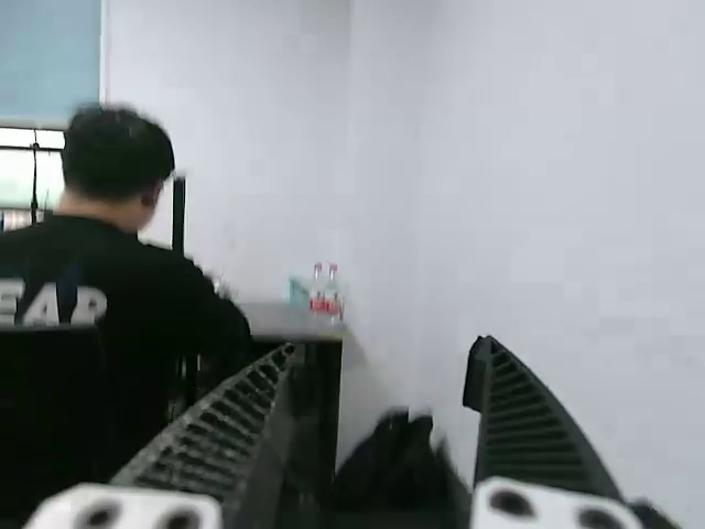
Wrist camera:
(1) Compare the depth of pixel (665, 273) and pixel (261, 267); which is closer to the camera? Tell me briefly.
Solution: Should be pixel (665, 273).
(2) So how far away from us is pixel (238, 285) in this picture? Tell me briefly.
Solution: 2.03 m from the camera.
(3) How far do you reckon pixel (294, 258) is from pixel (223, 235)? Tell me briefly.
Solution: Roughly 0.30 m.
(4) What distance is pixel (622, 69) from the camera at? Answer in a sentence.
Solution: I'd estimate 0.77 m.
